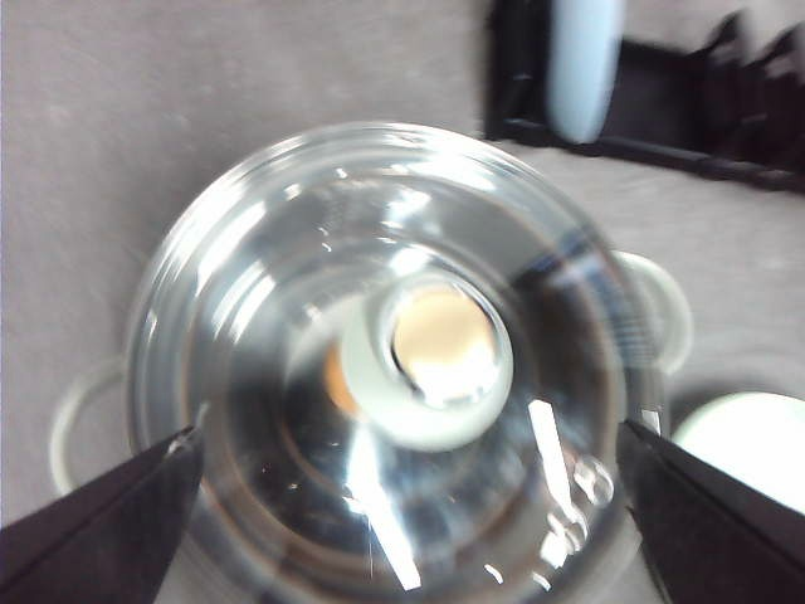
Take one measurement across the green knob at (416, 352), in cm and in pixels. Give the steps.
Actual size ≈ 7.0 cm
Opposite edges: (355, 312), (501, 408)
Apparent size = √((501 - 355)² + (408 - 312)²) = 175 px
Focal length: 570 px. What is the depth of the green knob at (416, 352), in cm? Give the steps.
Depth = focal length · actual size / apparent size = 570 · 7.0 / 175 = 22.8 cm
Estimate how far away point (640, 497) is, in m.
0.098
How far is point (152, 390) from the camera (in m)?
0.239
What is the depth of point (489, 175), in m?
0.298
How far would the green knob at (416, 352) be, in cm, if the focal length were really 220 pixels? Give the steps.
Depth = focal length · actual size / apparent size = 220 · 7.0 / 175 = 8.8 cm
